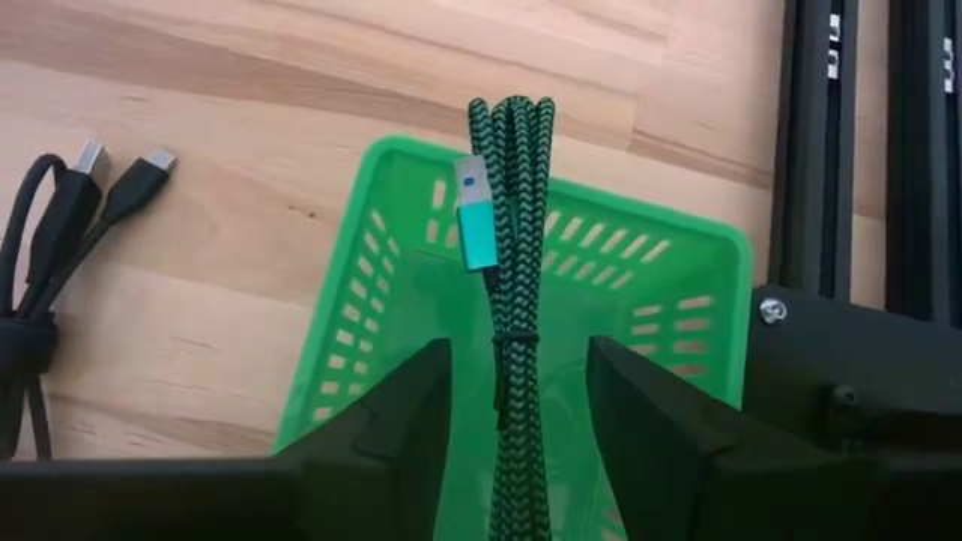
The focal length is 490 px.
Straight-line range from the fingertips to the green basket at (x=647, y=268): 7.5 cm.
